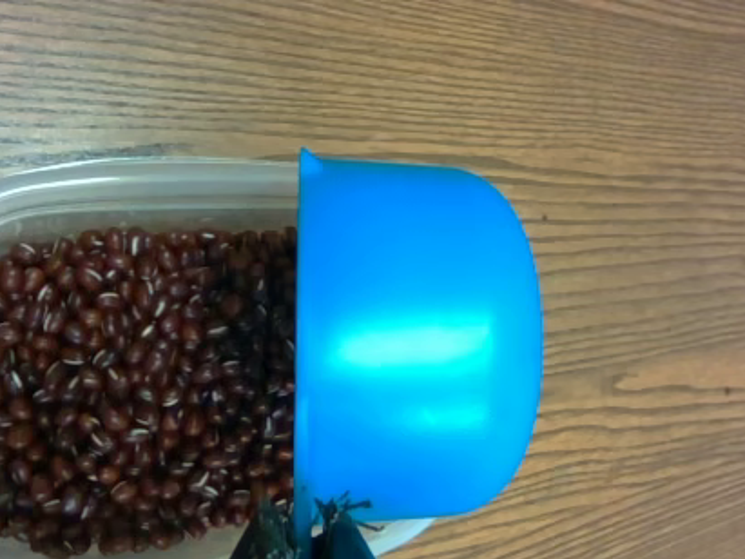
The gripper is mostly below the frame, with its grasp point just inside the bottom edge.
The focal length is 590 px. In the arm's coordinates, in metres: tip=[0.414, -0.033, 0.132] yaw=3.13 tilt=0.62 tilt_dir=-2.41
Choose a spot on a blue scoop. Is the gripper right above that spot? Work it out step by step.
Blue scoop: at (421, 327)
Going straight down, the gripper lands at: (184, 438)
Error right in the image ~ 0.018 m
Error up in the image ~ 0.034 m
Image right, in the arm's axes = (cos(yaw), sin(yaw)) = (cos(3.13), sin(3.13)) = (-1.000, 0.012)
Image up, in the arm's axes = (-sin(yaw), cos(yaw)) = (-0.012, -1.000)
Move = error right * image right + error up * image up = 0.018 * (-1.000, 0.012) + 0.034 * (-0.012, -1.000) = (-0.018, -0.034) m
New position = tip + move = (0.414, -0.033) + (-0.018, -0.034) = (0.396, -0.067) m
Distance to move = sqrt((-0.018)**2 + (-0.034)**2) = 0.038 m
Lined up (within 0.02 m)? 0.038 >= 0.02, so no
